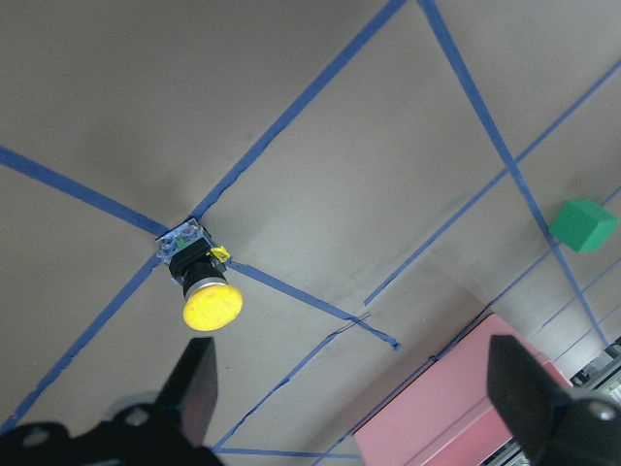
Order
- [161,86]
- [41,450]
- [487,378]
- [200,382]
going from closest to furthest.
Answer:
[41,450] < [200,382] < [487,378] < [161,86]

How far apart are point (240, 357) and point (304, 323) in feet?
0.24

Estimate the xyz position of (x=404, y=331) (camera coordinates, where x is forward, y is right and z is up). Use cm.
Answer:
(58.8, 11.1, -12.9)

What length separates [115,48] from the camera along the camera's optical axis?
0.789 feet

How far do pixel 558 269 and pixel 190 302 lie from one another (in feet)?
1.98

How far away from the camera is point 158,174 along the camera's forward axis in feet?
0.97

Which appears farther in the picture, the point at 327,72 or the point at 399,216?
the point at 399,216

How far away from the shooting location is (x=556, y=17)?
368 millimetres

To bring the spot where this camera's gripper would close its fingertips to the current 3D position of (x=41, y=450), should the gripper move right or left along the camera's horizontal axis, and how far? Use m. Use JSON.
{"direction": "left", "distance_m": 0.066}

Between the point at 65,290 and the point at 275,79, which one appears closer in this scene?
the point at 275,79

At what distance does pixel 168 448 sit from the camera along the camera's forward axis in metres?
0.08

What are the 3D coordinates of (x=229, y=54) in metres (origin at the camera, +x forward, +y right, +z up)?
(0.270, -0.053, 0.105)

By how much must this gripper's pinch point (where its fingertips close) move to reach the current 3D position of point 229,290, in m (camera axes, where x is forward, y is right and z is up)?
(0.127, -0.068, 0.001)

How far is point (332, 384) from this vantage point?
1.930ft

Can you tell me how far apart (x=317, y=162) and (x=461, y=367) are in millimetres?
453

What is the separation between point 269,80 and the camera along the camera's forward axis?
0.29m

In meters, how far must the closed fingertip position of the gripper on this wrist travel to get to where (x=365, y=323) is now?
0.38

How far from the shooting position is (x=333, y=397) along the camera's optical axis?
0.61m

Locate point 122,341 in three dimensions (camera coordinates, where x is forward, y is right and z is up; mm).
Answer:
(374, -161, -90)

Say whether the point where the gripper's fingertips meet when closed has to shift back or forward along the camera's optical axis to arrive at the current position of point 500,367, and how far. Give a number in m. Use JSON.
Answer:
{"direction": "back", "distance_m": 0.026}

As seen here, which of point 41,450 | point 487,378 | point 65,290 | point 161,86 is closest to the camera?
point 41,450

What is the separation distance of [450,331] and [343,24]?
19.14 inches

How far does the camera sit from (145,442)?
8.9 cm

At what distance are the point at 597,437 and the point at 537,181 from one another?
47.2 cm

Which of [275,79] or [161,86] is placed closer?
[161,86]

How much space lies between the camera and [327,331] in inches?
19.86

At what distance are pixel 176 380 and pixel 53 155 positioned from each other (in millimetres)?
203
